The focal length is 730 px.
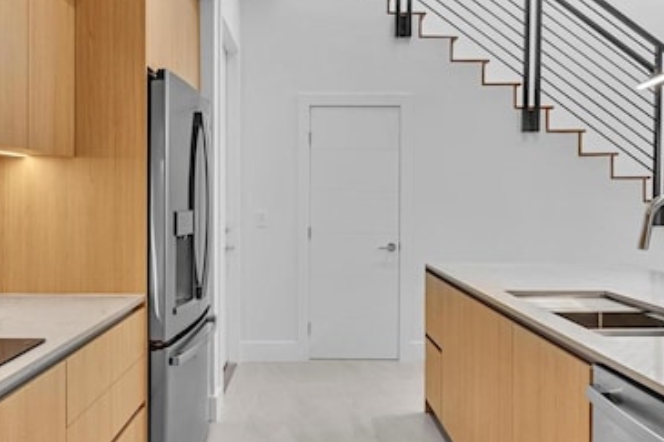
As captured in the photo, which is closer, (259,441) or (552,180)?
(259,441)

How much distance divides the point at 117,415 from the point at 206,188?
138 cm

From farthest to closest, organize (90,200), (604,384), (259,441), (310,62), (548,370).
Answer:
(310,62) > (259,441) > (90,200) > (548,370) > (604,384)

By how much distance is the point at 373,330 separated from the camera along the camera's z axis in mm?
5664

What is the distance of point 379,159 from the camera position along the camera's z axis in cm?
563

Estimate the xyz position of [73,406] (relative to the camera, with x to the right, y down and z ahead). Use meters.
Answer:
(-0.66, 0.47, 1.83)

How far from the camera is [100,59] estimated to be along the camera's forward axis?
2.68 meters

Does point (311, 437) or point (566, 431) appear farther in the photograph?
point (311, 437)

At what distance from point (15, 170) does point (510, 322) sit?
1.84 m

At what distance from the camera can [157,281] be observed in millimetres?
2637

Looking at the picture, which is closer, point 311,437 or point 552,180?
point 311,437

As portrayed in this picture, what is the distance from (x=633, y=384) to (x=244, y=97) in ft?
14.4

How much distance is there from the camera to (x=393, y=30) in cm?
562

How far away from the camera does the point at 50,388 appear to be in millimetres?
1653

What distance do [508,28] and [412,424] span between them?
340cm

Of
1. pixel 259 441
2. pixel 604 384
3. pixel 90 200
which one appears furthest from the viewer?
pixel 259 441

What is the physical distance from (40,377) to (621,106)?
17.9 ft

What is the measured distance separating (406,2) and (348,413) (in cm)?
317

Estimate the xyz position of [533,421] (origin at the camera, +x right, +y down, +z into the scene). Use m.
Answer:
(0.59, 0.58, 2.15)

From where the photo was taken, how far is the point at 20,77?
85.5 inches

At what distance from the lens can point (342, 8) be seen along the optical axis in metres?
5.60

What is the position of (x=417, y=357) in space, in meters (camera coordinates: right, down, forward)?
(0.66, 1.06, 5.66)

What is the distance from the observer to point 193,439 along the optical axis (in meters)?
3.12
